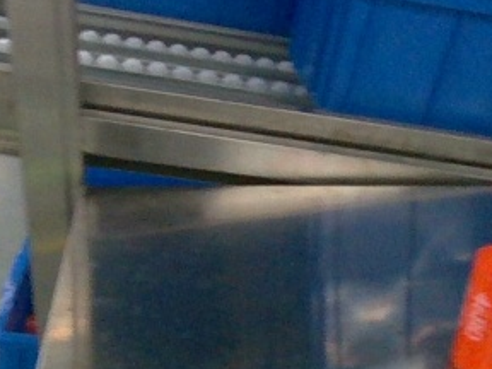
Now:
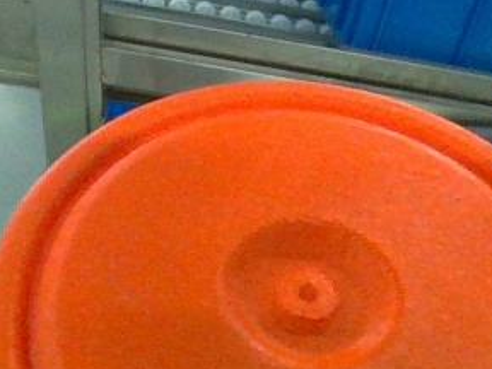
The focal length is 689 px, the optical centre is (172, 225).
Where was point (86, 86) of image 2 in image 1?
[66, 154]
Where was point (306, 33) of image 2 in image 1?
[282, 95]
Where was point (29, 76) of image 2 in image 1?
[10, 144]
